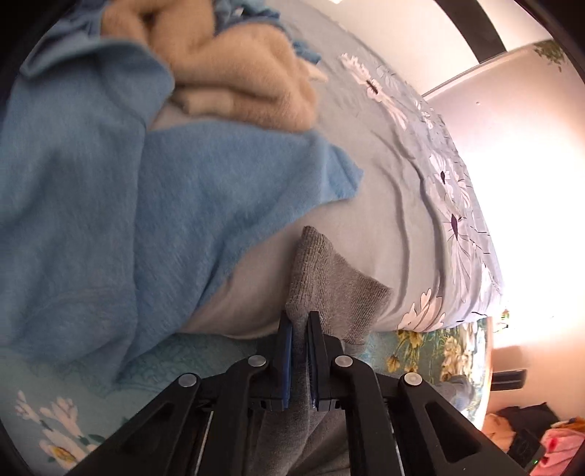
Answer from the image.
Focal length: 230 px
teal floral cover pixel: (423, 352)
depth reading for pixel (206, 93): 10.2 centimeters
